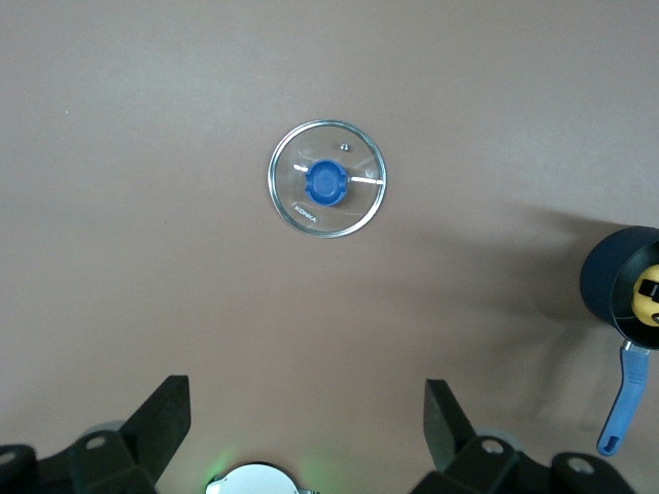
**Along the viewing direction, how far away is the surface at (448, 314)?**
Around 635 millimetres

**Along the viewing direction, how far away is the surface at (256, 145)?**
Around 581 millimetres

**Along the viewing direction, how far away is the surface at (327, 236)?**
Around 608 millimetres

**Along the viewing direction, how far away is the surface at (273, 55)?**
Around 552 millimetres

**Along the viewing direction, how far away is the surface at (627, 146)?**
Around 573 millimetres

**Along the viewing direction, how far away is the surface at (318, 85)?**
Around 561 millimetres

